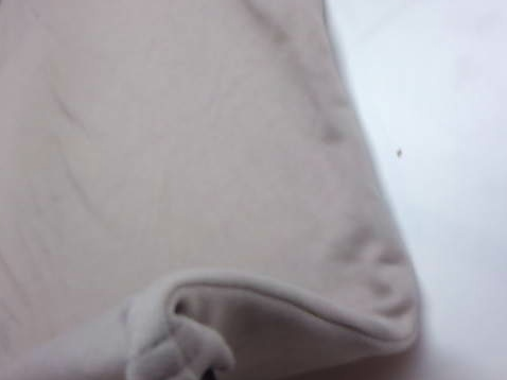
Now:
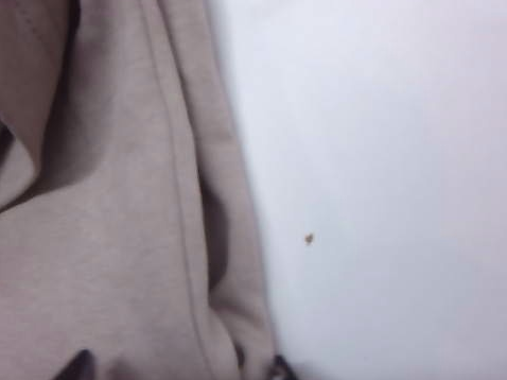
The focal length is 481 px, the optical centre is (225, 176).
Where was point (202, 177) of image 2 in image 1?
[330, 132]
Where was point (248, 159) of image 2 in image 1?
[358, 118]
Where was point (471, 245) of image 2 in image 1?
[488, 129]
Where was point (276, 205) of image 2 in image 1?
[376, 139]
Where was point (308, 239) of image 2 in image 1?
[398, 153]
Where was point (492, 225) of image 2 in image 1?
[498, 115]
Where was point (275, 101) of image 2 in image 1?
[371, 83]
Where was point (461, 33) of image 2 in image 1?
[468, 26]
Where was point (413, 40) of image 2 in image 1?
[443, 35]
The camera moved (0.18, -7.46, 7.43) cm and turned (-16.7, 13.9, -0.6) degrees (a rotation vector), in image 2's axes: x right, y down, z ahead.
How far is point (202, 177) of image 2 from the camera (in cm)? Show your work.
Match in image 1: (330, 132)
Lens distortion: small
With the camera's turn undone = (330, 132) rotated by (16.7, -13.9, 0.6) degrees = (215, -15)
Parallax in y = -15 − 177 = -192 px
Pixels from centre = -15 − 176 = -191 px
Depth = (focal length × move down − pixels from centre × move ahead) / parallax = (481 × (-7.46) − (-191) × 7.43) / (-192) = (-3588.26 − (-1419.13)) / (-192) = -2169.13 / (-192) = 11.3 cm
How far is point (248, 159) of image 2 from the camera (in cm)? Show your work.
Match in image 1: (358, 118)
Lens distortion: small
With the camera's turn undone = (358, 118) rotated by (16.7, -13.9, 0.6) degrees = (244, -28)
Parallax in y = -28 − 159 = -187 px
Pixels from centre = -28 − 176 = -204 px
Depth = (focal length × move down − pixels from centre × move ahead) / parallax = (481 × (-7.46) − (-204) × 7.43) / (-187) = (-3588.26 − (-1515.72)) / (-187) = -2072.54 / (-187) = 11.1 cm
